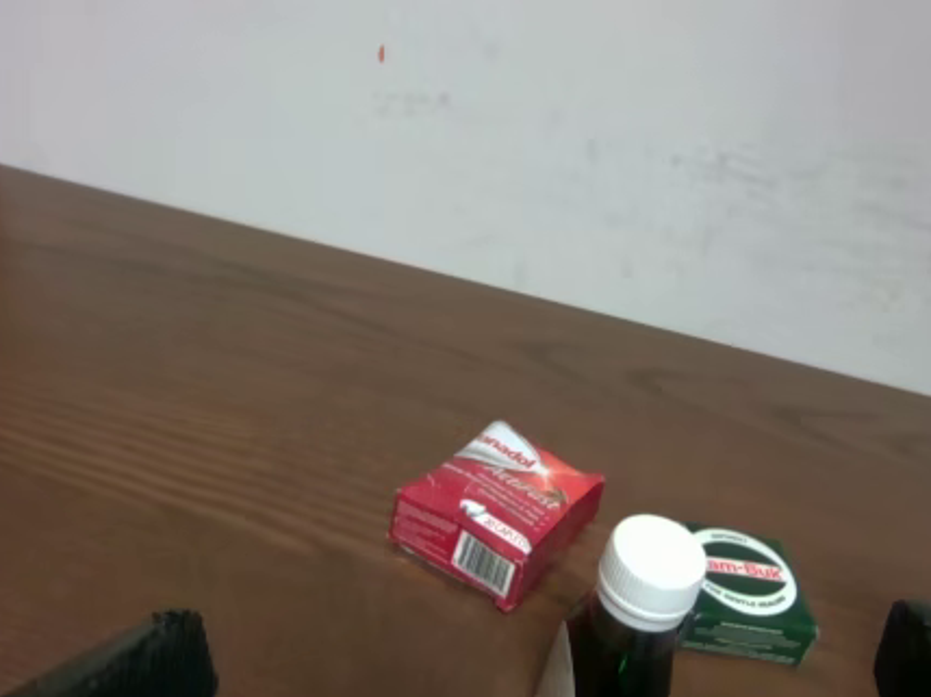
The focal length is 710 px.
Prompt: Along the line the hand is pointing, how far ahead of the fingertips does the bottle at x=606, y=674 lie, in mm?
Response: 84 mm.

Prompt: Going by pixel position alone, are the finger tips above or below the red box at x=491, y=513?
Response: Below.

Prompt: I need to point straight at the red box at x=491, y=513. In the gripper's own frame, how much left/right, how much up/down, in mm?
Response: 17 mm left, 116 mm down.

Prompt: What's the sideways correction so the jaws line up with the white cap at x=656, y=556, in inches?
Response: 1.5 in right.

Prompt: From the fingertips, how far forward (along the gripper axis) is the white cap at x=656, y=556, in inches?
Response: 3.6 in.

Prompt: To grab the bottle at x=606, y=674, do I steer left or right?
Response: Right.

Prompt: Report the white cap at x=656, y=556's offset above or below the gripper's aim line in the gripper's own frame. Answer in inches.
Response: 2.4 in down.

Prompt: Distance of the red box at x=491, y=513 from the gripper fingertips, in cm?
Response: 22.4 cm.

